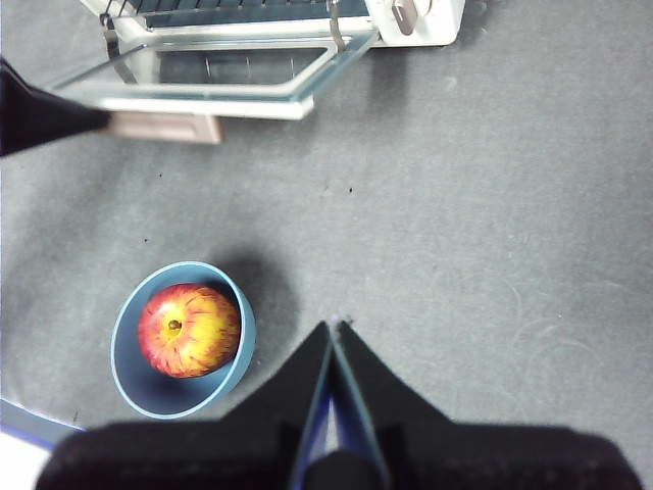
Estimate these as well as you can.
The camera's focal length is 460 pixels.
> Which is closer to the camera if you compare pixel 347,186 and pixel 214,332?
pixel 214,332
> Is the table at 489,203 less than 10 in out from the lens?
no
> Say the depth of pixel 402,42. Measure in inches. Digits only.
15.9
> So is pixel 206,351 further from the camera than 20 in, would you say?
no
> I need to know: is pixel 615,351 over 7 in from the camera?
yes
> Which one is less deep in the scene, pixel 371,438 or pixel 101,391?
pixel 371,438
